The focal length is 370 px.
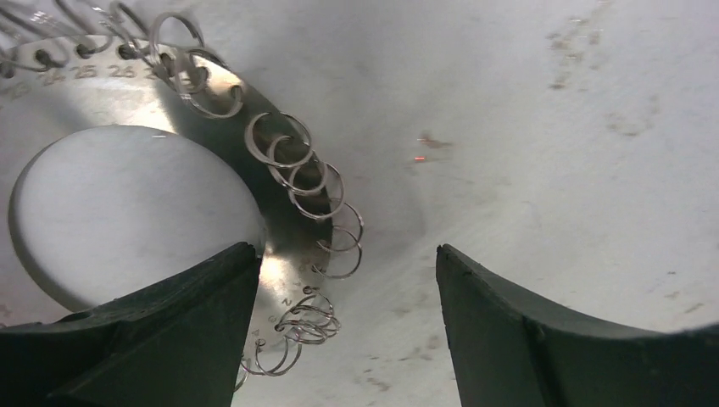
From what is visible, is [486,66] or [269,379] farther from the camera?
[269,379]

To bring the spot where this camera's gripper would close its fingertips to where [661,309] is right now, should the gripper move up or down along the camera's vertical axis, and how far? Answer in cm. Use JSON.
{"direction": "down", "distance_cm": 4.4}

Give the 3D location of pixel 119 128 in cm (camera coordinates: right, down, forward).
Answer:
(-7.9, -2.7, 12.1)

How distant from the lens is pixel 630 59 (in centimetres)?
14.4

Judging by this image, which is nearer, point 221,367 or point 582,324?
point 582,324

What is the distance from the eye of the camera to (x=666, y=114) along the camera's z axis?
158 millimetres

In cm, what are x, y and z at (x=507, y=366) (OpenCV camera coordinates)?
(3.1, 3.3, 7.6)

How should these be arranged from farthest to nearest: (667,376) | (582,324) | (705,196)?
(705,196), (582,324), (667,376)

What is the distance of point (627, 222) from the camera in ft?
0.597

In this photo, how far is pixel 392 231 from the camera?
159 mm

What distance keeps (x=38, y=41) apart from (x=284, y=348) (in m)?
0.148

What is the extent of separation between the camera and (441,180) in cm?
15.2

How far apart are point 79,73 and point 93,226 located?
0.055m

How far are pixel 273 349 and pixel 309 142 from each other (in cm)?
10.3

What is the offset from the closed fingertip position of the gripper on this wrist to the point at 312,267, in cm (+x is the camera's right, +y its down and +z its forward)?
(-1.4, 0.8, 0.7)

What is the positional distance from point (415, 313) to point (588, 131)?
0.113 metres

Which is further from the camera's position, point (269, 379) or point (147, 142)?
point (269, 379)

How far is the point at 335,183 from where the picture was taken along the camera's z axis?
14.4cm

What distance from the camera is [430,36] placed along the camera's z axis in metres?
0.127

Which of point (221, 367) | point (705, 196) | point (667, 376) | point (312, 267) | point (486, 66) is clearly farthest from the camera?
point (705, 196)

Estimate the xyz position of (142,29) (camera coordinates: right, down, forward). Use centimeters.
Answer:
(-6.5, -5.4, 11.0)

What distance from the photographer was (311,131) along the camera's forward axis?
133mm

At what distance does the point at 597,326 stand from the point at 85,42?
151mm

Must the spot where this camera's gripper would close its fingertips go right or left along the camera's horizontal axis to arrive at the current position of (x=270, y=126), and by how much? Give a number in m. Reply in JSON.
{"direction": "left", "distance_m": 0.025}

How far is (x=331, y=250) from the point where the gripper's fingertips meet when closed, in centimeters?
0.8

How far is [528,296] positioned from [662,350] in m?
0.052

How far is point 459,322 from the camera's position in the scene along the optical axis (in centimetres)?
11.3
